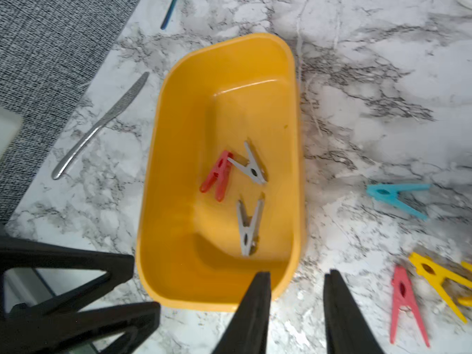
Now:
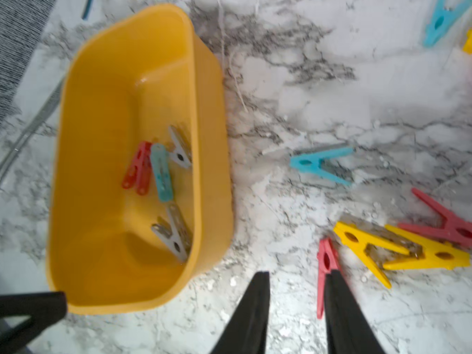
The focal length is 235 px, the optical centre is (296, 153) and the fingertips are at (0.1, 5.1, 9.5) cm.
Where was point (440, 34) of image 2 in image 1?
out of view
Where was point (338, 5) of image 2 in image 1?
[417, 50]
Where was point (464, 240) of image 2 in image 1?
out of view
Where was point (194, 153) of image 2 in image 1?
[295, 168]
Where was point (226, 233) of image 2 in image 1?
[303, 246]
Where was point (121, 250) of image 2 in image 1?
[189, 249]
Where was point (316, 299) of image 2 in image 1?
[387, 324]
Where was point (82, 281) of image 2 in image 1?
[160, 273]
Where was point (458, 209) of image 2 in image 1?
out of view
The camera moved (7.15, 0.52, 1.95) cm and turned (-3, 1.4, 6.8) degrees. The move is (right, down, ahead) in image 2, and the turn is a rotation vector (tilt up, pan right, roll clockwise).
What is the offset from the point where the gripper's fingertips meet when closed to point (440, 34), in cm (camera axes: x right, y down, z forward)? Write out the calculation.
Match in image 1: out of view, so can't triangulate
Estimated depth ≈ 19.3 cm
Right of the camera ≈ 11.9 cm
Down from the camera ≈ -9.2 cm
From the fingertips = (right, down, depth) - fingertips = (11.9, -9.2, 19.3) - (0.1, 5.1, 9.5) = (11.8, -14.3, 9.8) cm
Between the fingers? no
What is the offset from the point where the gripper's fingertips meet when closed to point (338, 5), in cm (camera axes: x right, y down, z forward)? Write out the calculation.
Match in image 1: (417, 50)
Lens distortion: small
Corrected for the turn = (417, 50) rotated by (3, -1.4, -6.8) degrees = (399, 23)
Shift in x = 399 - 338 = 61 px
Pixels from centre = 399 - 296 = 103 px
Depth = (focal length × move right - pixels from centre × move ahead) / shift = (235 × 7.15 - 103 × 1.95) / 61 = (1680.25 - 200.85) / 61 = 1479.4 / 61 = 24.3 cm
Right of the camera ≈ 4.4 cm
Down from the camera ≈ -14.3 cm
From the fingertips = (right, down, depth) - fingertips = (4.4, -14.3, 24.3) - (0.1, 5.1, 9.5) = (4.3, -19.4, 14.8) cm
Between the fingers? no
